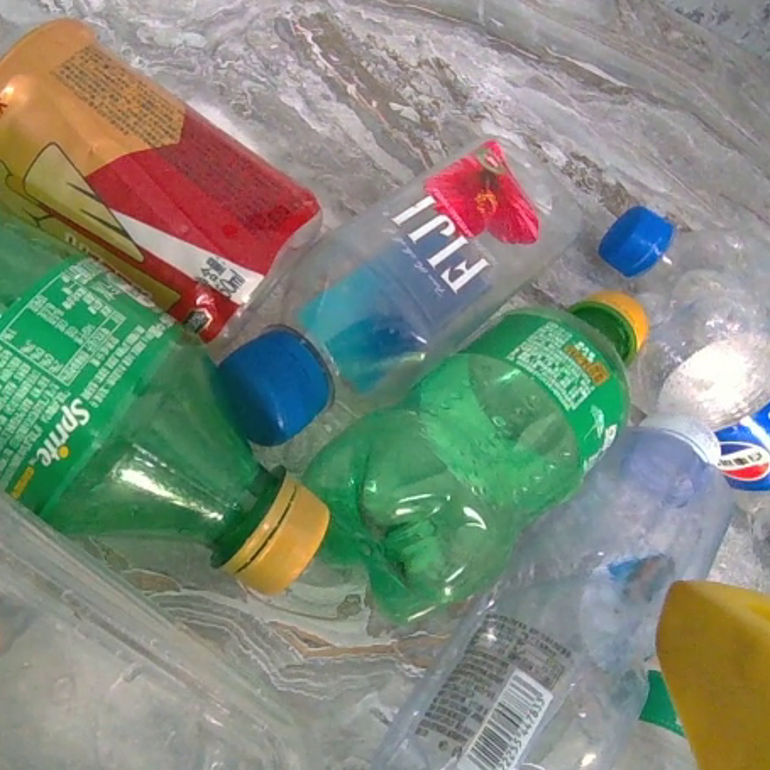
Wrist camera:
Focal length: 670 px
Wedging a spacer between the orange-red bottle at [127, 176] and the Fiji bottle at [415, 278], should it be placed just right or left of the Fiji bottle at [415, 278] in the image?
Left

From which side of the photo should a sideways-moving cover start so that the smaller green bottle at [474, 457] stays visible longer than the orange-red bottle at [127, 176], left or right?
Left

